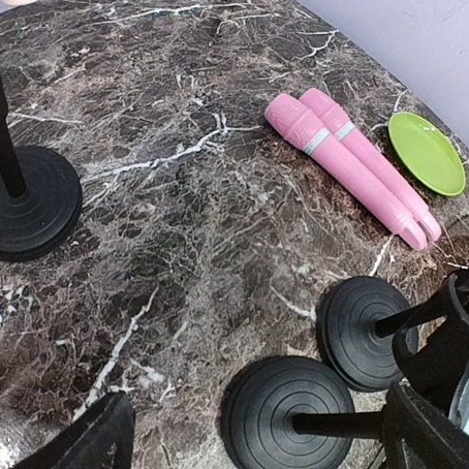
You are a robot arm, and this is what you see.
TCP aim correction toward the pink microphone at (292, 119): 4 cm to the right, 4 cm up
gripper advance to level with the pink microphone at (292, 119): 32 cm
